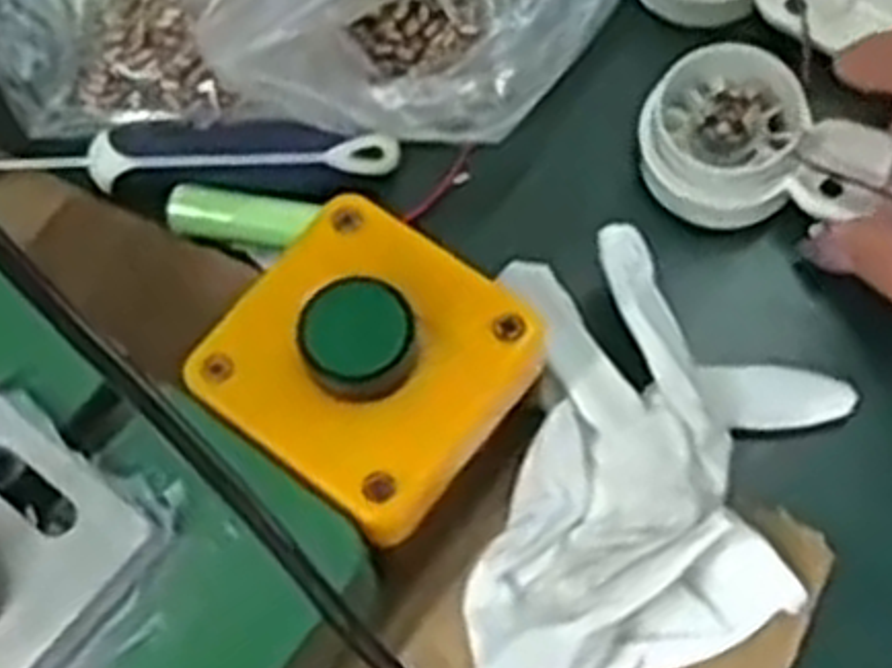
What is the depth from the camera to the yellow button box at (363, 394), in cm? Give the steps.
Opposite edges: (262, 273), (480, 452)
True size parallel to the image plane ~ 7.2 cm
Size in pixels = sqrt((480 - 262)**2 + (452 - 273)**2) = 282 px
Focal length ~ 1500 px
Depth = focal length * true size / size in pixels = 1500 * 7.2 / 282 = 38.3 cm
